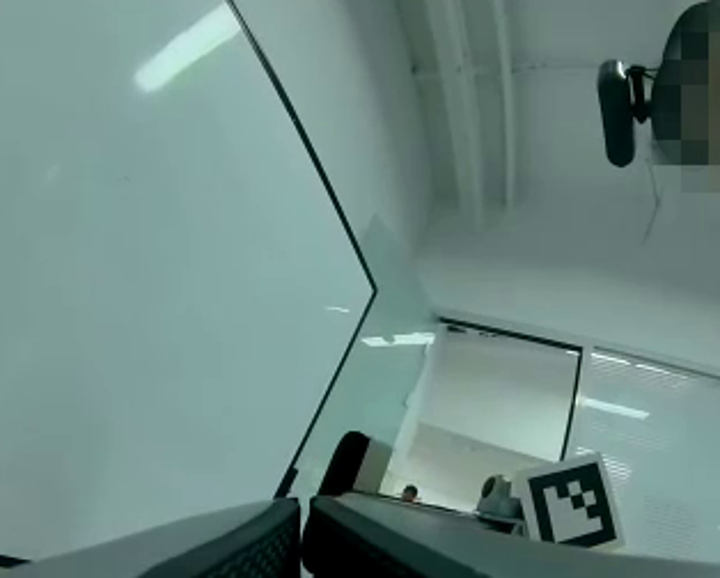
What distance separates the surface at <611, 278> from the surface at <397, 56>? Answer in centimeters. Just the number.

199.0

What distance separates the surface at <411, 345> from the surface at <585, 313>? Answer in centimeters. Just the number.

119.5

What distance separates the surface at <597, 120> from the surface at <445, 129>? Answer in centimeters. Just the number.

103.2

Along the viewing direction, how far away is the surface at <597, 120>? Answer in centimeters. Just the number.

205.1

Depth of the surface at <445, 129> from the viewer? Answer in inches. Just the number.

98.3

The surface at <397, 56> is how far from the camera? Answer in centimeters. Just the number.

199.3

